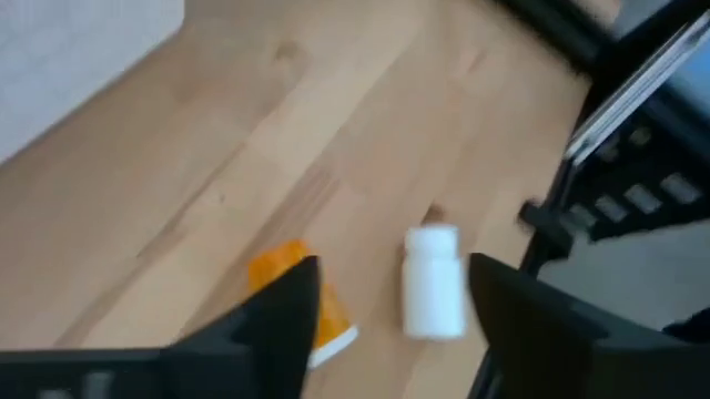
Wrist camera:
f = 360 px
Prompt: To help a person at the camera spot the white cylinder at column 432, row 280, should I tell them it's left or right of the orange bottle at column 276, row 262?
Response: right

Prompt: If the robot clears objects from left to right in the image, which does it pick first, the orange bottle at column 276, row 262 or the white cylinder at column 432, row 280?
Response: the orange bottle

